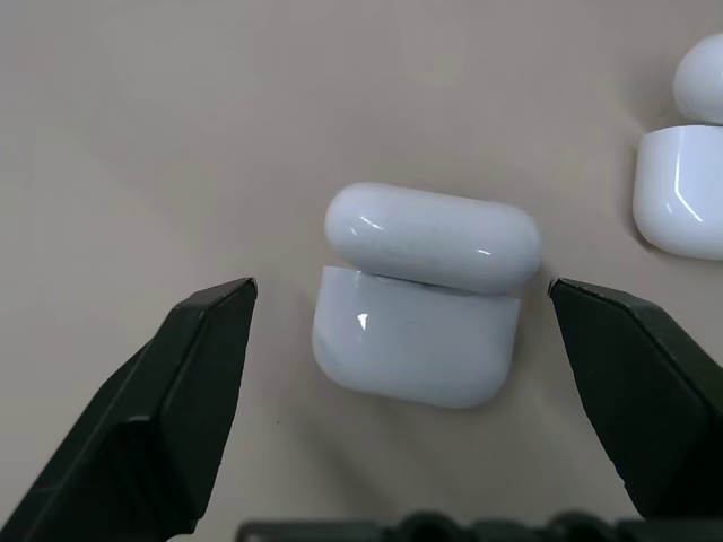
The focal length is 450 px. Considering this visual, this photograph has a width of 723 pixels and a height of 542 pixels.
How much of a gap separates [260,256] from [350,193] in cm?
3.5

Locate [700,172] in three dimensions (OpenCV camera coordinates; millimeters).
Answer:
(78, -23, 101)

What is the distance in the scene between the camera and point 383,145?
122mm

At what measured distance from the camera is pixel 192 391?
6.6 centimetres

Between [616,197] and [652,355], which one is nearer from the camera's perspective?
[652,355]

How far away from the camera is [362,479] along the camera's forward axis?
4.16 inches

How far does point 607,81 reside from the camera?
12.0cm

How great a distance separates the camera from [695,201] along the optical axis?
10.1 centimetres

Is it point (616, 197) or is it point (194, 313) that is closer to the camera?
point (194, 313)

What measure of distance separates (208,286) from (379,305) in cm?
4.6

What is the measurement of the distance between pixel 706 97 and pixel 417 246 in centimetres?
7.5

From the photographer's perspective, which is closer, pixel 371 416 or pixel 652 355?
pixel 652 355

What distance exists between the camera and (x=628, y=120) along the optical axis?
119 millimetres

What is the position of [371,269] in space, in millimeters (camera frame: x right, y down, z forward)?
(2, -1, 97)

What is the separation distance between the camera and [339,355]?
100 mm

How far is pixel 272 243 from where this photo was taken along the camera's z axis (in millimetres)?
117

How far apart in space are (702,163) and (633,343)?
5.9 centimetres

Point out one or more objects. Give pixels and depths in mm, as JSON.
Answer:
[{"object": "glossy white case", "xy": [420, 295], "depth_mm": 100}]
